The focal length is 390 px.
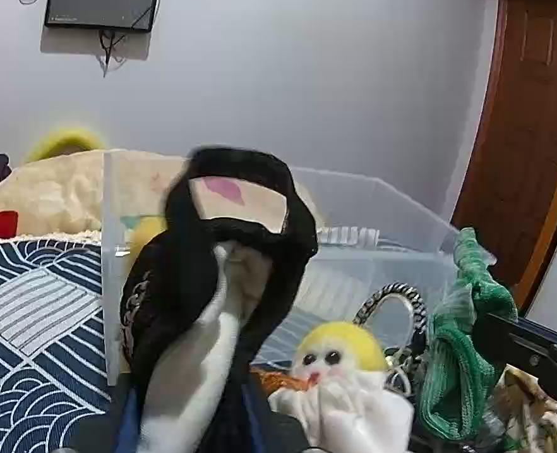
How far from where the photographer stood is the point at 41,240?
286mm

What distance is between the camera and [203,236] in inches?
3.61

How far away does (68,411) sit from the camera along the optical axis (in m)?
0.15

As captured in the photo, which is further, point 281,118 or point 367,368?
point 281,118

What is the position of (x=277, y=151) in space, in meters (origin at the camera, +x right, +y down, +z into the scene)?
(0.004, -0.339, 1.742)

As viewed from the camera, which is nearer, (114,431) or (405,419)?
(114,431)

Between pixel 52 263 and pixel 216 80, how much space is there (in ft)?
4.56

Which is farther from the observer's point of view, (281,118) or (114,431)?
(281,118)

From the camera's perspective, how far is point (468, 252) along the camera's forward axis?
0.628ft

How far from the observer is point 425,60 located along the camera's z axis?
1.89 meters

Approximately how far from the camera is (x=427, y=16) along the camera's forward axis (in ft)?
5.85

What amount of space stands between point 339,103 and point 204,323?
180.7cm

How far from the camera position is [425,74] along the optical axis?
6.288 feet

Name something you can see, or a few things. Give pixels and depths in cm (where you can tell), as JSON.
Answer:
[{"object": "clear plastic bin", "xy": [379, 233]}, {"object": "cream blanket", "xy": [52, 195], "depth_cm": 58.2}]

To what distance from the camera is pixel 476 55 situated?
6.661ft

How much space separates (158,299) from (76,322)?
14.6 cm

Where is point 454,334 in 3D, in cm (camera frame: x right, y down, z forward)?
(8.0, 4.3, 15.6)

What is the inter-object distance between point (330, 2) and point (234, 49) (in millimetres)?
525
